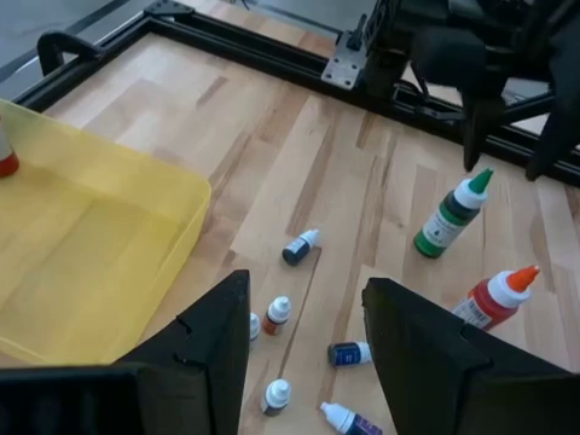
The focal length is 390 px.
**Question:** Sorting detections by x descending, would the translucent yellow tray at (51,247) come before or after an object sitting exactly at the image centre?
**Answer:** After.

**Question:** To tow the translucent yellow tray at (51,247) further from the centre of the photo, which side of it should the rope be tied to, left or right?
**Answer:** Left.

